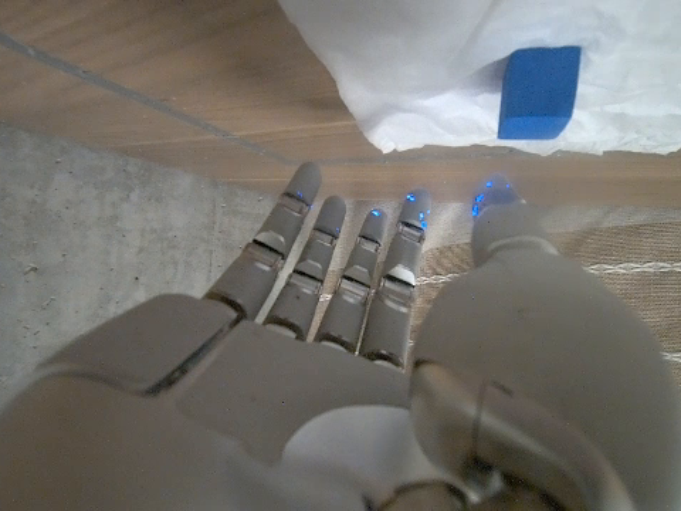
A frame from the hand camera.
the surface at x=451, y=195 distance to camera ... 17.9 in
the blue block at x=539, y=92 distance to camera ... 4.7 in
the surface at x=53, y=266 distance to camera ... 15.2 in
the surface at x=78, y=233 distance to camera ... 15.9 in
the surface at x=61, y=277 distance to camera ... 15.5 in
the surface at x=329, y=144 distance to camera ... 11.2 in
